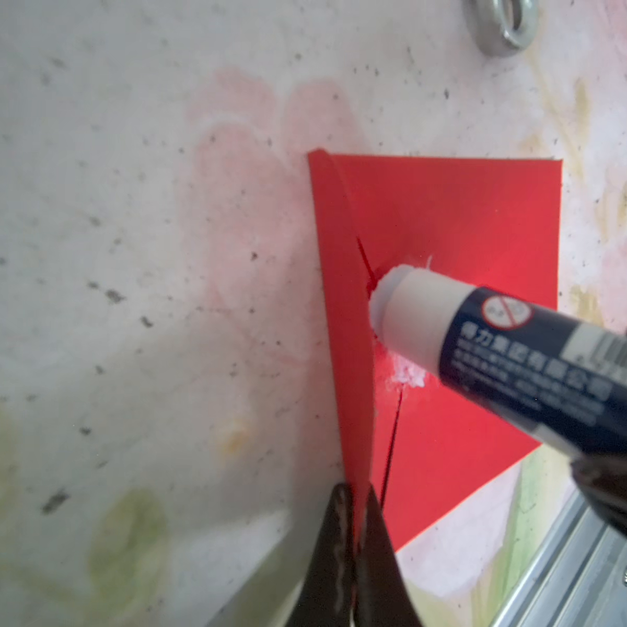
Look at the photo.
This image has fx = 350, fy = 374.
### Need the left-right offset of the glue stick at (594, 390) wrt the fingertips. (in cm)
Right 4.2 cm

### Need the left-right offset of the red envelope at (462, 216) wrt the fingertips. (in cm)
Right 3.5 cm

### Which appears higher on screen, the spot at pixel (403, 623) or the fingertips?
The fingertips

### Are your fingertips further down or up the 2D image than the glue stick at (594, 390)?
Down

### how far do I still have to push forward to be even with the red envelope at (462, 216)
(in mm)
Roughly 50 mm

